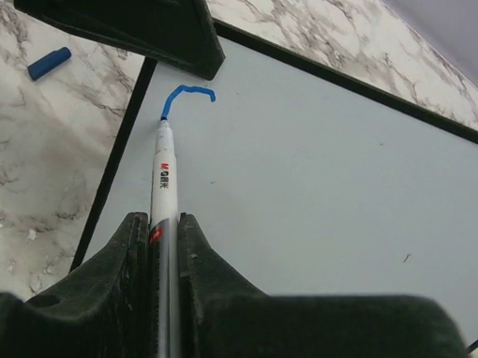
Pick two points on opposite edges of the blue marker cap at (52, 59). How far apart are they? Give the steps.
Physical size ~ 4.1 cm
Edge pixels: (30, 74), (69, 48)
Apparent size = sqrt((69 - 30)**2 + (74 - 48)**2) = 47 px
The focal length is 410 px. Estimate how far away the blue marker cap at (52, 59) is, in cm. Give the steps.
Distance from the camera = focal length * physical size / apparent size = 410 * 4.1 / 47 = 35.8 cm
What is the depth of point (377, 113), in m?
0.196
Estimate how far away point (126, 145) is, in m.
0.205
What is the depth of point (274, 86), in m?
0.190
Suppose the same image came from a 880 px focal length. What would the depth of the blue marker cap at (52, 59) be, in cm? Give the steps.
Distance from the camera = focal length * physical size / apparent size = 880 * 4.1 / 47 = 76.8 cm
